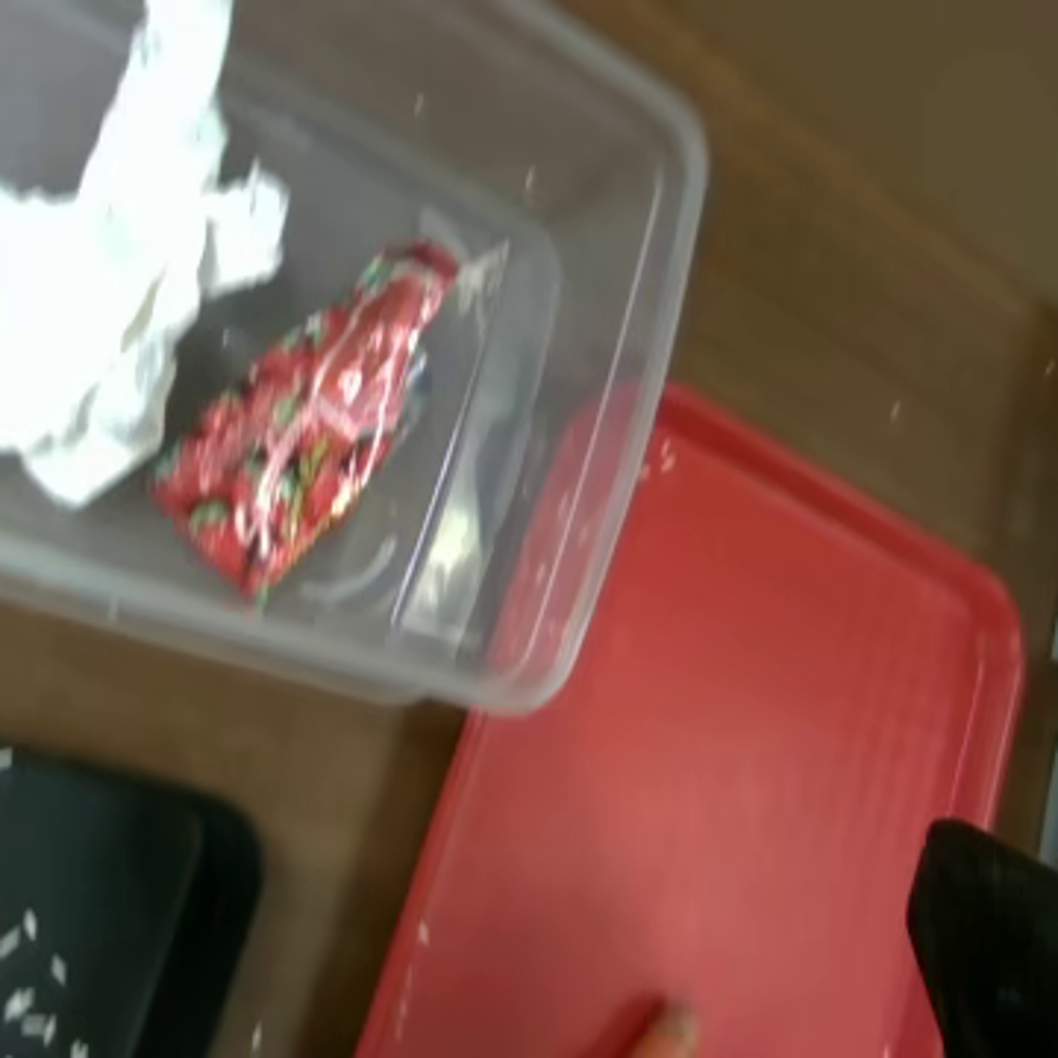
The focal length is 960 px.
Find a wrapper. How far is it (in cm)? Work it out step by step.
Pixel: (310, 442)
Endpoints: (195, 549), (458, 271)
Apparent size = √((458 - 195)² + (549 - 271)²) = 383 px
Physical size ≈ 12.8 cm
Distance = focal length · physical size / apparent size = 960 · 12.8 / 383 = 32.1 cm
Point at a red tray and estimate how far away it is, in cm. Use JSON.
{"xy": [750, 794], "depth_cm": 41.5}
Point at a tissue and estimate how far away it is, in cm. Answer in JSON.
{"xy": [74, 295], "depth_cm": 25.0}
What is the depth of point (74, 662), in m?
0.296
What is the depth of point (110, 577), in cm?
27.5
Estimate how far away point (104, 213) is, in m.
0.249
